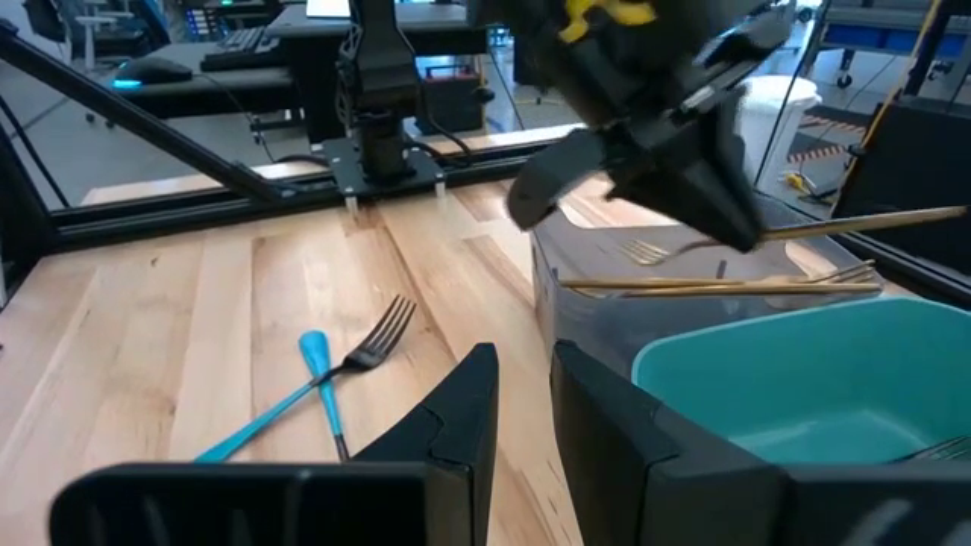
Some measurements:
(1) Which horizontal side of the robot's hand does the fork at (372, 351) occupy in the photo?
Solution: Left
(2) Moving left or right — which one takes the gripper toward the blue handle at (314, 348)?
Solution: Left
